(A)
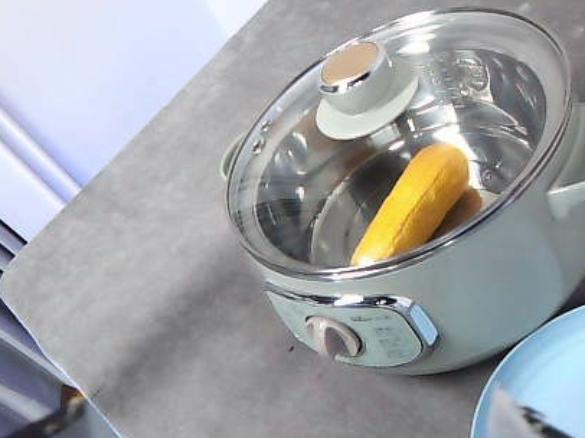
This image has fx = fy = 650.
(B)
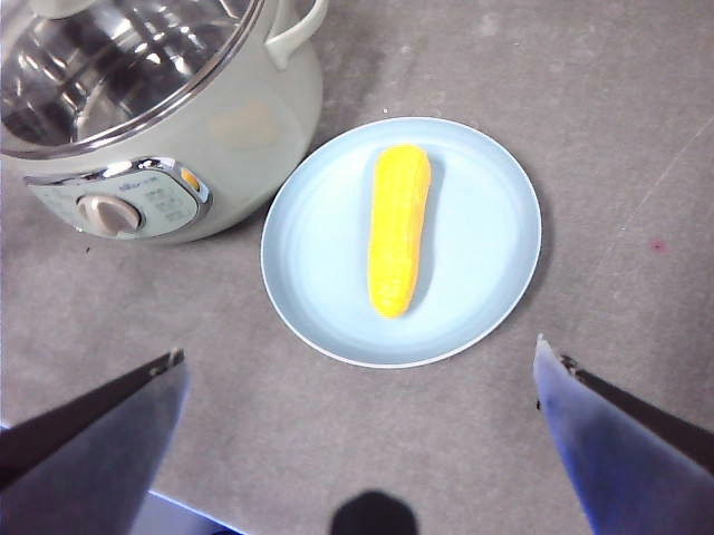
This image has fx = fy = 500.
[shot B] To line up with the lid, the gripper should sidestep left.
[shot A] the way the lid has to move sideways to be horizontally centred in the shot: left.
